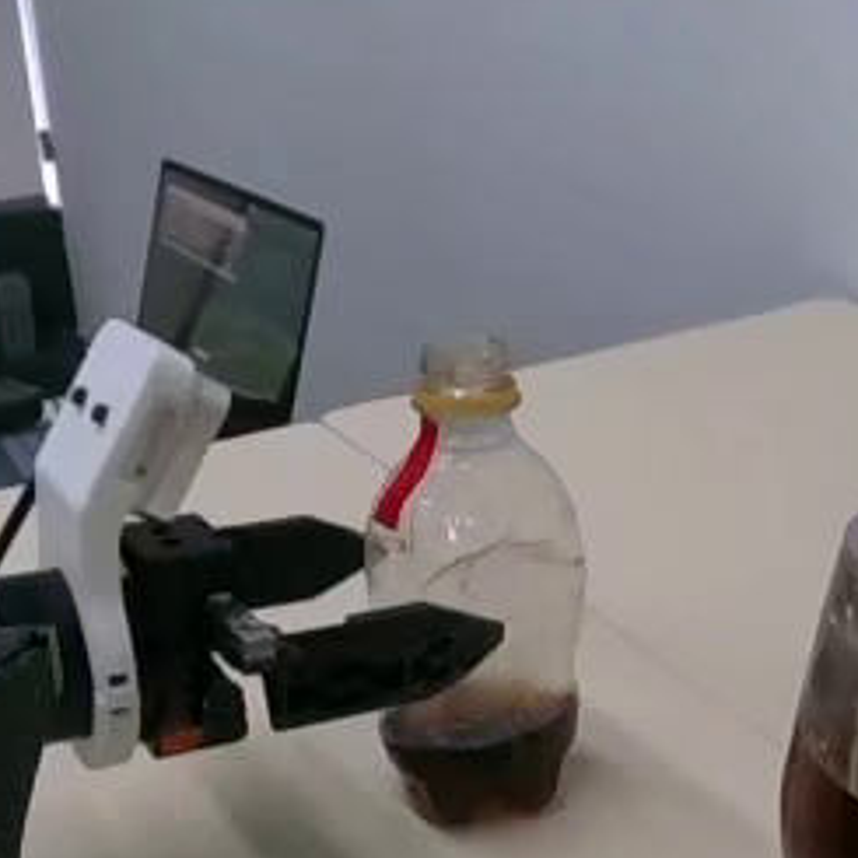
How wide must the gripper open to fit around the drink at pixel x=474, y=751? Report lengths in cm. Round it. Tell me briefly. Around 5cm across.
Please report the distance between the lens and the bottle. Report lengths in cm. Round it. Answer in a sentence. It's about 40cm away.
